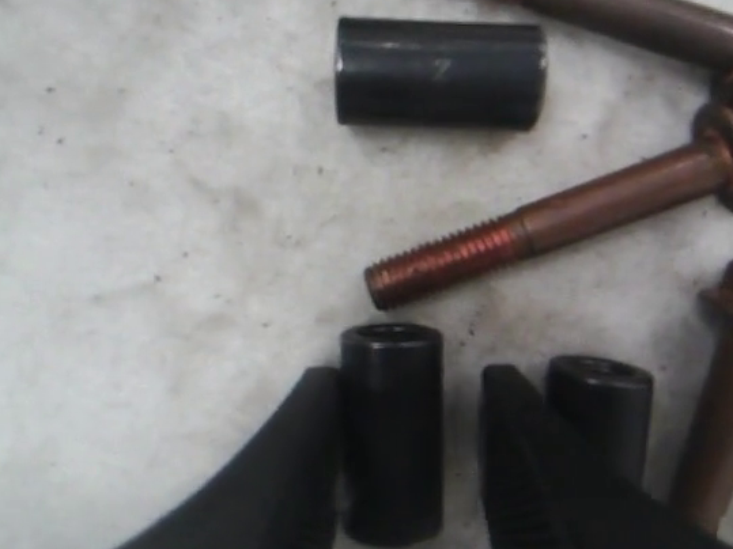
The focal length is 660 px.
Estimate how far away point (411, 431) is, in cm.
10.5
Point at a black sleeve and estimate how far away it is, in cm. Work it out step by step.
Position in the image: (392, 455)
Endpoints: (389, 322), (392, 546)
Span in pixels = √((392 − 389)² + (546 − 322)²) = 224 px
Physical span ≈ 3.5 cm
Distance from the camera = focal length × physical span ÷ span in pixels = 660 × 3.5 ÷ 224 = 10.3 cm
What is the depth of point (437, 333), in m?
0.113
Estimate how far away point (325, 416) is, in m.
0.097
